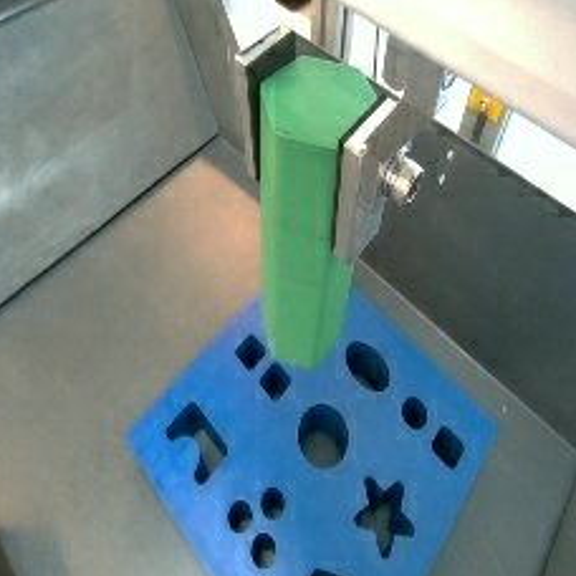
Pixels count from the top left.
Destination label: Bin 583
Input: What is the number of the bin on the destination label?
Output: The destination label says bin 583.
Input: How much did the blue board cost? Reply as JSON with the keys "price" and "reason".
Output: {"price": null, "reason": "I can't tell the price of the blue board from a photo."}
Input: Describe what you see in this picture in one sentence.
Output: A metal gripper holds a long green hexagonal peg above a blue board with holes of various shapes, resting on a grey metal surface.
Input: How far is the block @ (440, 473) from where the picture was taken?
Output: 32.6 centimetres
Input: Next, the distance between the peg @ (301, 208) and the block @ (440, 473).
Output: 26.9 centimetres
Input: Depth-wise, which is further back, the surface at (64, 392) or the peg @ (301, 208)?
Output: The surface at (64, 392)
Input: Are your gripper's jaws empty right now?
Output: No, they are holding a green hexagonal peg.
